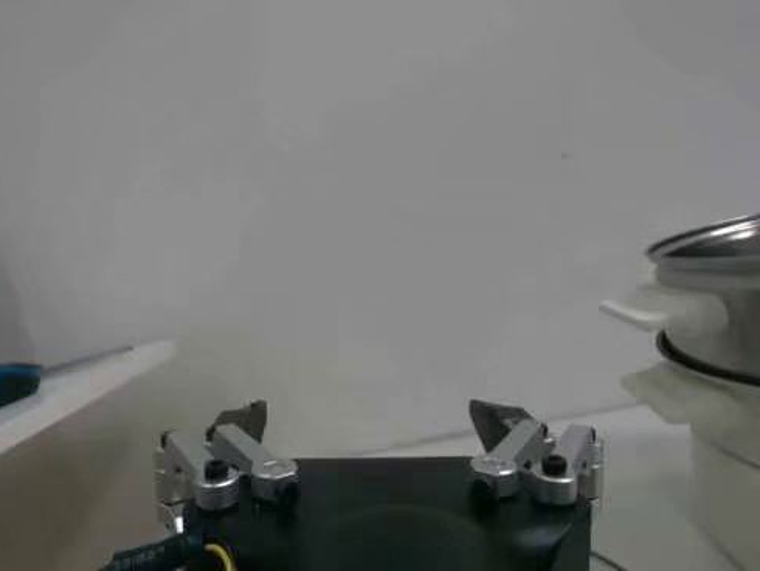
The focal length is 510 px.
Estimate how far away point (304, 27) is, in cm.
63.1
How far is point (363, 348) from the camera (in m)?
0.667
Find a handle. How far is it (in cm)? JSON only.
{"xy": [659, 307], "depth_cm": 31.5}
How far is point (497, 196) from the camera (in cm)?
62.8
